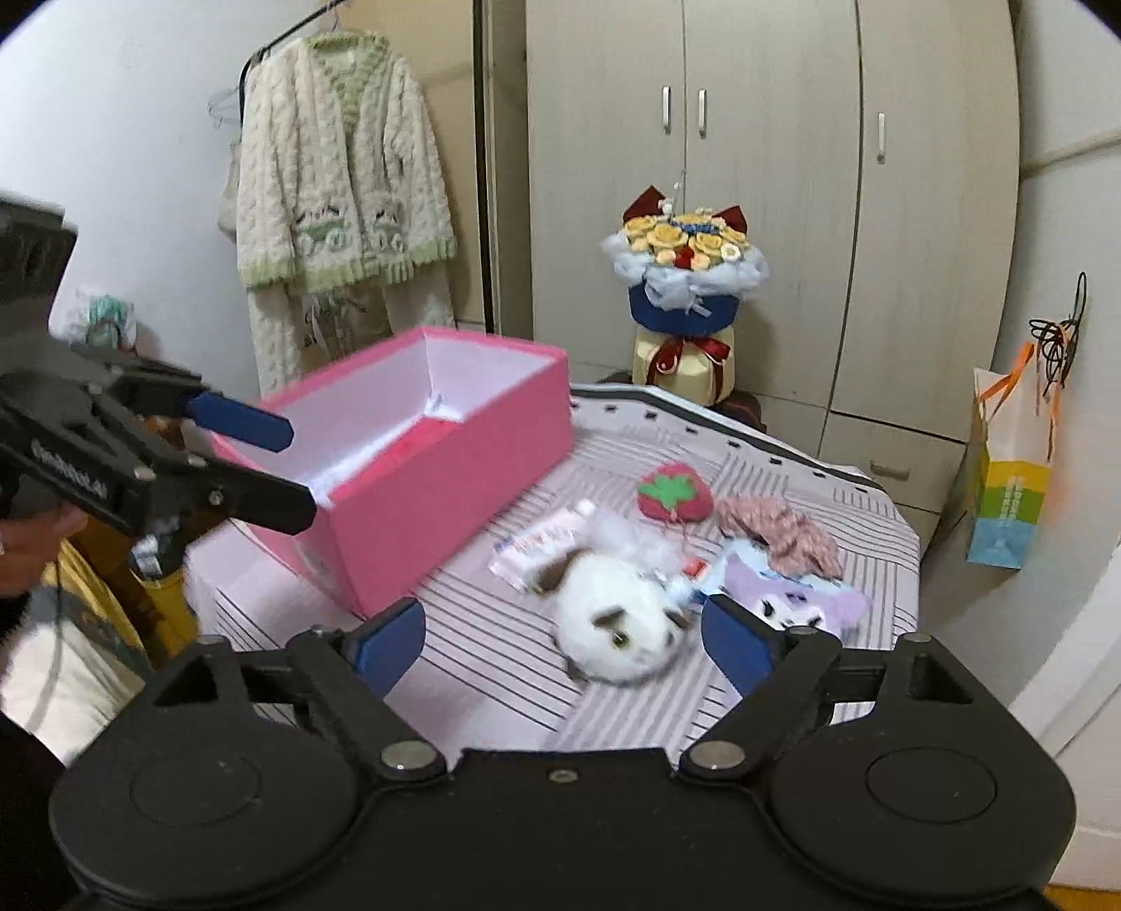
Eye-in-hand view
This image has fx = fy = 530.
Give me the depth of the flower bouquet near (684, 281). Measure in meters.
Seen from the camera, the flower bouquet near (684, 281) lies at a depth of 0.768 m.
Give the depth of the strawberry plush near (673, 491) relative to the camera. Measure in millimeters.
From the viewpoint of this photo, the strawberry plush near (673, 491) is 445 mm away.
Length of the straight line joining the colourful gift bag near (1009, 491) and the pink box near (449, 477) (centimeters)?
The real-world distance between the colourful gift bag near (1009, 491) and the pink box near (449, 477) is approximately 71.0 cm.
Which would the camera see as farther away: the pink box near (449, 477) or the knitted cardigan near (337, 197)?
Of the pink box near (449, 477) and the knitted cardigan near (337, 197), the more remote from the camera is the knitted cardigan.
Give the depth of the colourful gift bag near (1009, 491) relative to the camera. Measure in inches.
Seen from the camera, the colourful gift bag near (1009, 491) lies at a depth of 20.5 in.
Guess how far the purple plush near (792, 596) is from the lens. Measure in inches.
Seen from the camera, the purple plush near (792, 596) lies at a depth of 12.6 in.
